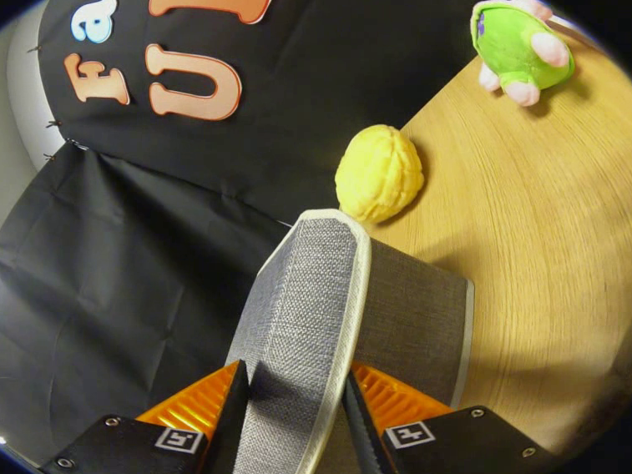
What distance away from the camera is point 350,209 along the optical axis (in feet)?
1.27

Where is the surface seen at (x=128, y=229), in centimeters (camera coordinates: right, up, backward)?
(-68.4, 4.2, -84.0)

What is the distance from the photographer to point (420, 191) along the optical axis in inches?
15.37

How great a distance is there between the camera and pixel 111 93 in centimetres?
61.6

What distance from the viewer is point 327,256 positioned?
14.8cm

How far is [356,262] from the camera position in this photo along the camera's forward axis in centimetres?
13.8

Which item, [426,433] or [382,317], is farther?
[382,317]

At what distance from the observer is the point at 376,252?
0.18 metres

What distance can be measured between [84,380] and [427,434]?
3.721 feet

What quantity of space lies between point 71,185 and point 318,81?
119.8 centimetres

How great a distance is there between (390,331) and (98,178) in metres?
1.29

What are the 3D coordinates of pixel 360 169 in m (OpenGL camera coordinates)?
(0.061, 0.105, -0.359)

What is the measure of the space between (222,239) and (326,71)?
2.296 feet

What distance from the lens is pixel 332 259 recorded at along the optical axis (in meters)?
0.14

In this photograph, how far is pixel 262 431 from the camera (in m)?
0.11

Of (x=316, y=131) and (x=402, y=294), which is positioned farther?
(x=316, y=131)

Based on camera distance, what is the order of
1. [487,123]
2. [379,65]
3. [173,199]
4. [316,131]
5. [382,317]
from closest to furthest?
1. [382,317]
2. [487,123]
3. [379,65]
4. [316,131]
5. [173,199]
